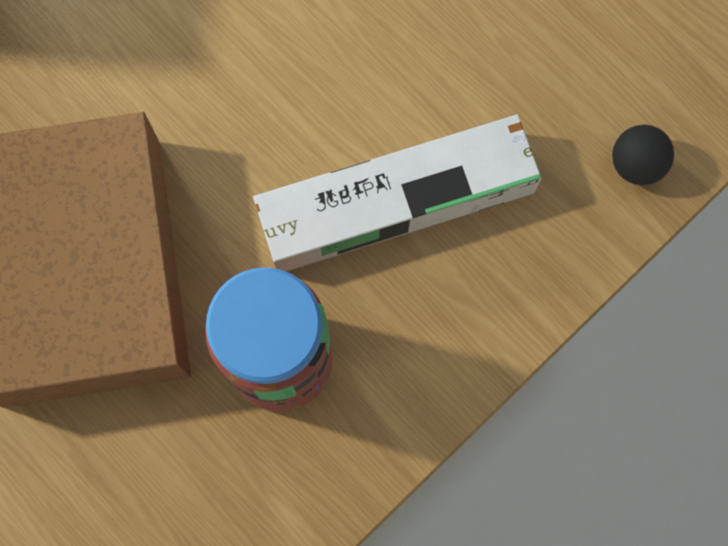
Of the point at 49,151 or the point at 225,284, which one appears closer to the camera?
the point at 225,284

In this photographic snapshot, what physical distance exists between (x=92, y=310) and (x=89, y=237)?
4.5 cm

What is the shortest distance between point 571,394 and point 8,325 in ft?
2.94

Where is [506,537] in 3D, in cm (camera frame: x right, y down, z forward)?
(17.0, 31.4, 145.3)

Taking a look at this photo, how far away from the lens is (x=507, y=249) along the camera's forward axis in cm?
80.8

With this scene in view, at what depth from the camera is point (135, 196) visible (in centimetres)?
75.3

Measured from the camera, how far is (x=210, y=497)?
77.4cm

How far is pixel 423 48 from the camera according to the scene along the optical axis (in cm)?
83.9

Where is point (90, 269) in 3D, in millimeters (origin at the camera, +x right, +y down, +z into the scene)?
(-166, -2, 743)

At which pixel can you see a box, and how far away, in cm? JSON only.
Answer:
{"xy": [397, 193], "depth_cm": 77.8}

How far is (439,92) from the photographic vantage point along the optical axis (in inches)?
32.74

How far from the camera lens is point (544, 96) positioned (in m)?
0.83

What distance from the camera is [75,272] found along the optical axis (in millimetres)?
743

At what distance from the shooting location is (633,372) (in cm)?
149.5

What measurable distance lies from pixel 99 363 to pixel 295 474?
0.472ft

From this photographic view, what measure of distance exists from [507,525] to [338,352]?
2.403 ft

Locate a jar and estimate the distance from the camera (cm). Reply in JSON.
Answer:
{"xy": [270, 338], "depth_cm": 65.5}

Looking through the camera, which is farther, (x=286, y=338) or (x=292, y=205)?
(x=292, y=205)

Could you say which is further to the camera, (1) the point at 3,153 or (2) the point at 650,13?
(2) the point at 650,13
